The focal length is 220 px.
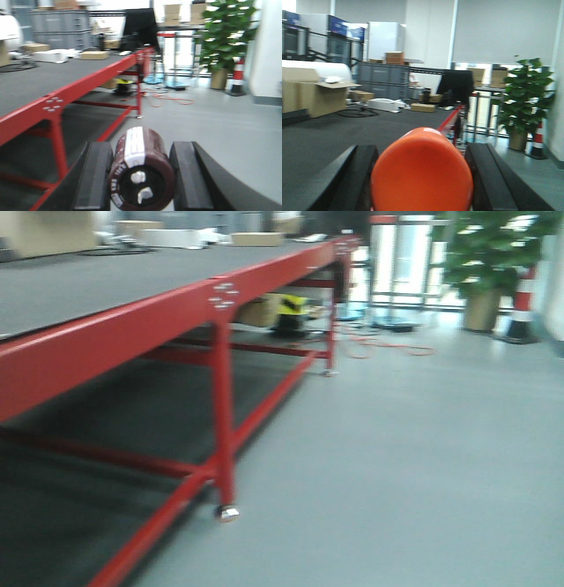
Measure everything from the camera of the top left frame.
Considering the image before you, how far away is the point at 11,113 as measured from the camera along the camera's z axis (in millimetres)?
873

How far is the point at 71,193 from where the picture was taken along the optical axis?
3.18 inches

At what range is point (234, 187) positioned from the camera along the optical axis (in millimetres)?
77

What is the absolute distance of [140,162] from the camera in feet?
0.312

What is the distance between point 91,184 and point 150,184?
0.027 metres

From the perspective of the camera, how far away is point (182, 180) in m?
0.089

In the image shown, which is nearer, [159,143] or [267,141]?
[159,143]

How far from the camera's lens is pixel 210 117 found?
8.072ft

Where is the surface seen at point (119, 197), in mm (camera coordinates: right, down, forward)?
(-9, 42, 95)

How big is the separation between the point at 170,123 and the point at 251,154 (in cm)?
85.2

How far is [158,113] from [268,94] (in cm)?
146.7

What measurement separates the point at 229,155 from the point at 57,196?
2.022 meters

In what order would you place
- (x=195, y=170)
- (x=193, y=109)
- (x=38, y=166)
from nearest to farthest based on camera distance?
1. (x=195, y=170)
2. (x=38, y=166)
3. (x=193, y=109)

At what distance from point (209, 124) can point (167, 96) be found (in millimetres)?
1090

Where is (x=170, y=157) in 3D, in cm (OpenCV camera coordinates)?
(1.5, 2.9, 11.0)

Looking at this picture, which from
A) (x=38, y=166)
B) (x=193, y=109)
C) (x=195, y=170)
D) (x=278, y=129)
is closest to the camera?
(x=195, y=170)

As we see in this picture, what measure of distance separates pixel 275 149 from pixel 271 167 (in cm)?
31.5

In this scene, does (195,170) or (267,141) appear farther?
(267,141)

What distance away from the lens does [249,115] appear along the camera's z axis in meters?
2.572

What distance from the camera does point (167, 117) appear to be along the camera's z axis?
2594mm

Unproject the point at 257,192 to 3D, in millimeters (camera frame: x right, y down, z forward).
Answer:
(42, 33, 79)

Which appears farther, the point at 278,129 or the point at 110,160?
the point at 278,129

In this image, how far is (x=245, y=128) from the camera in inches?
90.61
